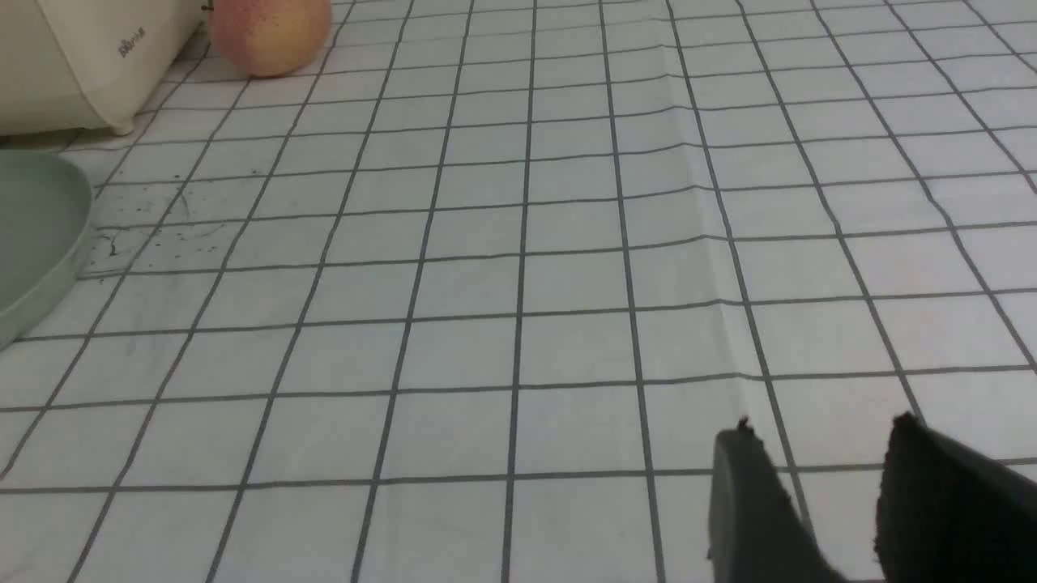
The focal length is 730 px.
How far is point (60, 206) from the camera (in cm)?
40.0
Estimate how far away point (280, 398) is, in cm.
29.3
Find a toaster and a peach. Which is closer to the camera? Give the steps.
Toaster: at (82, 65), depth ≈ 40.6 cm
Peach: at (272, 31), depth ≈ 46.5 cm
Compare the depths: 40.6 < 46.5
Closer: toaster
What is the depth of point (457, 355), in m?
0.296
